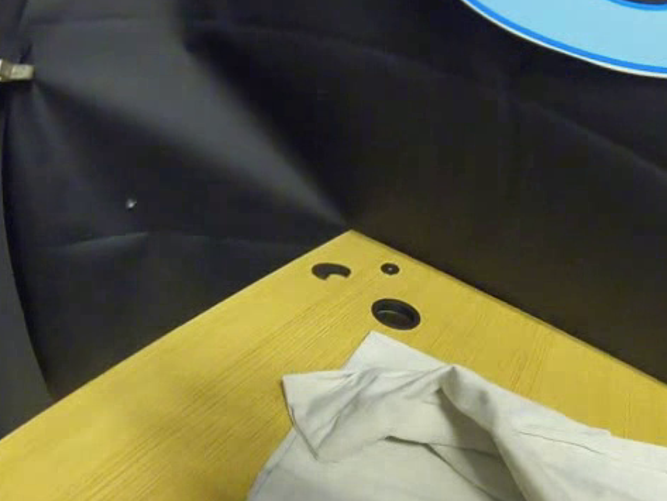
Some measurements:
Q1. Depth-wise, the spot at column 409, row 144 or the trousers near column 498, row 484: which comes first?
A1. the trousers near column 498, row 484

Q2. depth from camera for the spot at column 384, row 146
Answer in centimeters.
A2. 48.0cm

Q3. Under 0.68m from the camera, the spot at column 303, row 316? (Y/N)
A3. Y

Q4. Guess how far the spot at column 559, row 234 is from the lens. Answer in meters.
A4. 0.416m

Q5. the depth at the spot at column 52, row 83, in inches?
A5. 18.2in

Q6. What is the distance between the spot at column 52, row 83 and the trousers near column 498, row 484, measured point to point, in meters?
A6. 0.692m

